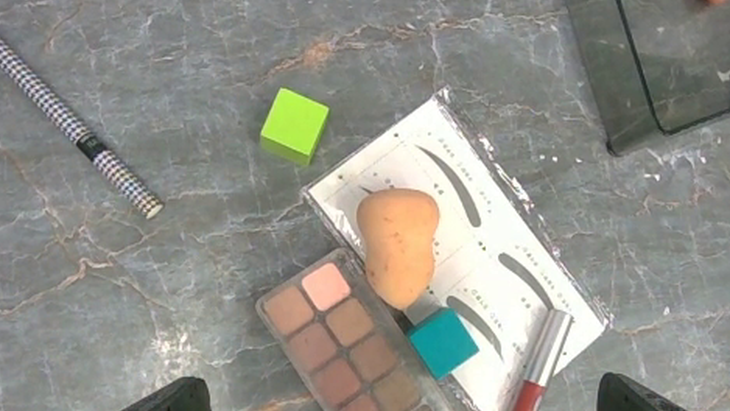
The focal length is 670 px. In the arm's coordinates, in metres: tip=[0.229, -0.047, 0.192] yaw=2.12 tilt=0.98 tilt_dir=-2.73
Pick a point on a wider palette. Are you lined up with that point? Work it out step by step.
Wider palette: pixel (332, 324)
Spot straight below the gripper: (333, 378)
Gap right in the picture ≈ -0.001 m
Gap up in the picture ≈ 0.025 m
Picture right, in the arm's axes = (cos(yaw), sin(yaw)) = (cos(2.12), sin(2.12)) = (-0.522, 0.853)
Picture up, in the arm's axes = (-sin(yaw), cos(yaw)) = (-0.853, -0.522)
Move = gap right * picture right + gap up * picture up = -0.001 * (-0.522, 0.853) + 0.025 * (-0.853, -0.522) = (-0.021, -0.014) m
New position = tip + move = (0.229, -0.047) + (-0.021, -0.014) = (0.208, -0.061) m
Distance to move = sqrt((-0.021)^2 + (-0.014)^2) = 0.025 m
Lined up (within 0.02 m)? 0.025 >= 0.02, so no
